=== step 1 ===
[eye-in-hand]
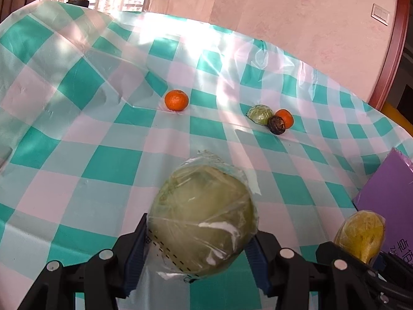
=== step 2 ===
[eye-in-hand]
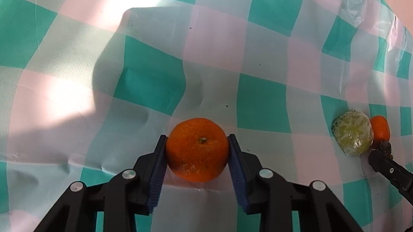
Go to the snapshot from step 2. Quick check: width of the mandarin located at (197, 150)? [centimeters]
3.7 centimetres
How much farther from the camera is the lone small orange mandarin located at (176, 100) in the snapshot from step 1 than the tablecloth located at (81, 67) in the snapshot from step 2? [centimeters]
21.7 centimetres
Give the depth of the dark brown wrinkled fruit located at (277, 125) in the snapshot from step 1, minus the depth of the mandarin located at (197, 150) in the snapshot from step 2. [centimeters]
23.8 centimetres
